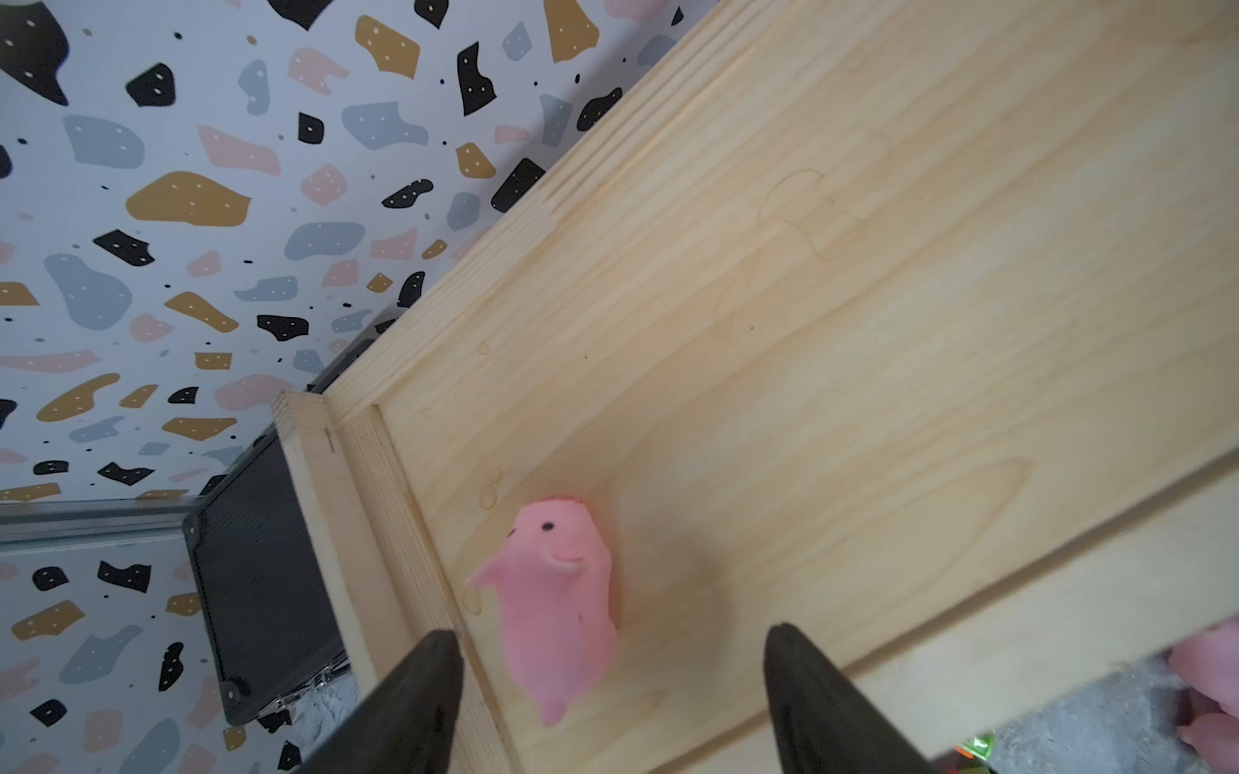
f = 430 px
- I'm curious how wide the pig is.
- 3.2 centimetres.
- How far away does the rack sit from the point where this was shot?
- 11.4 centimetres.
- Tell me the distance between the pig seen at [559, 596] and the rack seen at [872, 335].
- 10.3 centimetres.
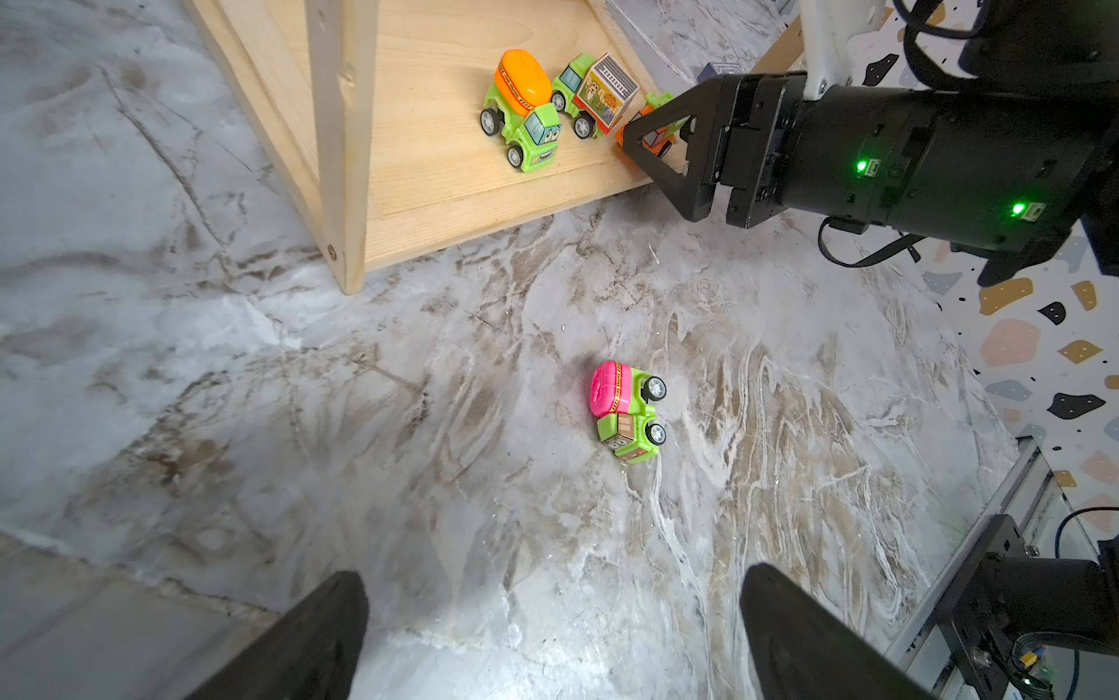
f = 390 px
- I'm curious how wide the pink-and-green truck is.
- 3.4 centimetres.
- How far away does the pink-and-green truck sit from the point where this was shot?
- 21.1 centimetres.
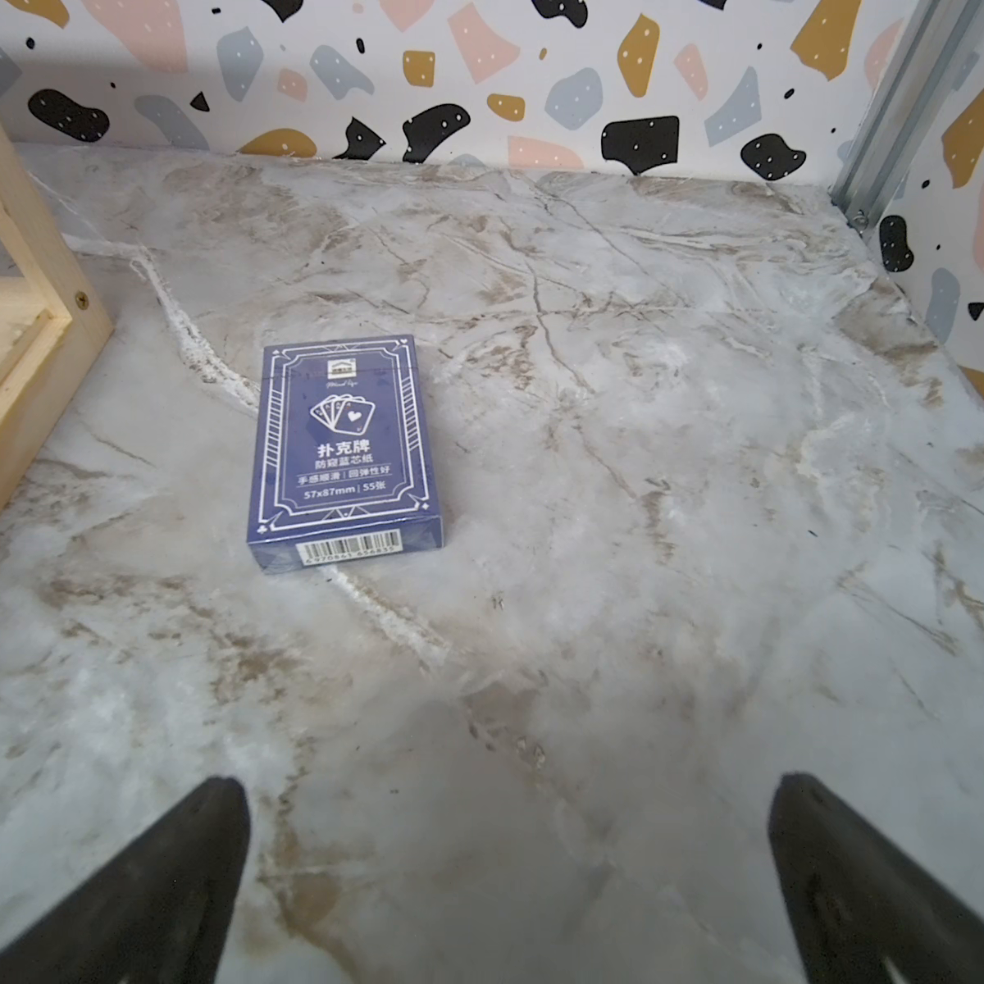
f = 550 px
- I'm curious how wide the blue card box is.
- 5.6 centimetres.
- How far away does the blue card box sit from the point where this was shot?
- 18.8 centimetres.
